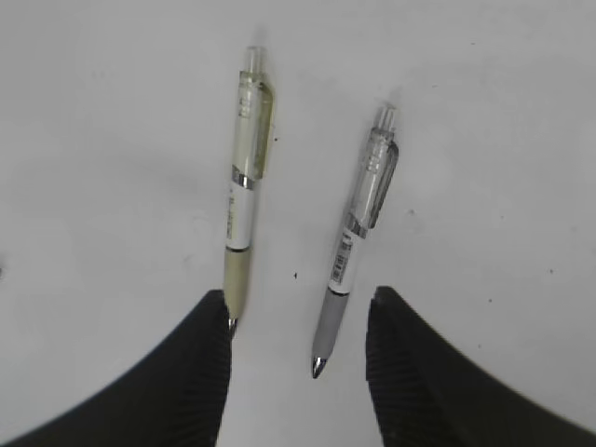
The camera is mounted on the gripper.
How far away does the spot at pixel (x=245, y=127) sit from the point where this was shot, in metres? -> 0.207 metres
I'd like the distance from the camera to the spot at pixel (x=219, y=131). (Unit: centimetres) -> 21.6 centimetres
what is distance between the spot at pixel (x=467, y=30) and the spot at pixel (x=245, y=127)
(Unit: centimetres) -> 10.6 centimetres
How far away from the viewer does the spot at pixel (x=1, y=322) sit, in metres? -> 0.251 metres
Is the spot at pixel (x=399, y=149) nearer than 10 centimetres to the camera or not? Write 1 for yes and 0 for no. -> 0
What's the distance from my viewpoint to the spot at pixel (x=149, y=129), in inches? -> 8.5 inches
